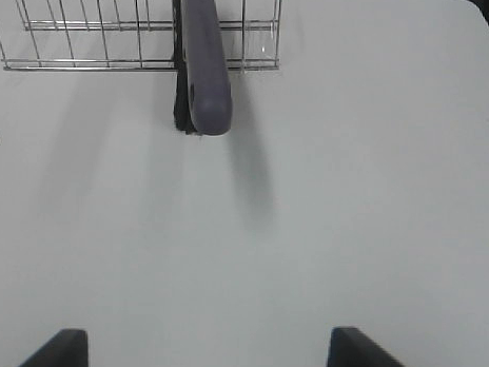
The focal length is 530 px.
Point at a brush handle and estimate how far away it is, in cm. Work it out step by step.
Location: (211, 109)
Edges: (187, 65), (226, 61)
Apparent span = √((226 − 187)² + (65 − 61)²) = 39 px
Real span ≈ 2.7 cm
Depth = focal length × real span / apparent span = 530 × 2.7 / 39 = 36.7 cm
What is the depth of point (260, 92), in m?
0.56
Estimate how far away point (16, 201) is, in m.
0.46
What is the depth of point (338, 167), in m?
0.48
